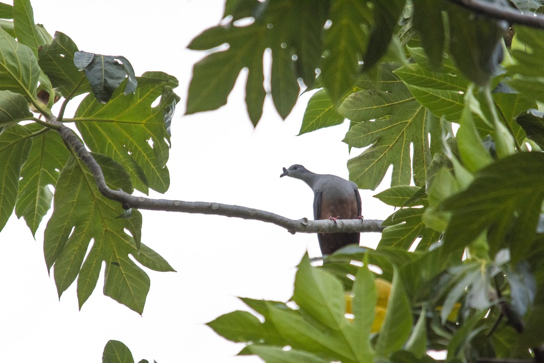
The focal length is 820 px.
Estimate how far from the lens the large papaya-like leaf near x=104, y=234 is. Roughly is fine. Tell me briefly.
Around 270 cm.
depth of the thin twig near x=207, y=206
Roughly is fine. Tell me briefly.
228 cm.
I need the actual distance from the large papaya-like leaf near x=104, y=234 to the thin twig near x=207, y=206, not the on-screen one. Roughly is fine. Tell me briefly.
Just about 57 cm.
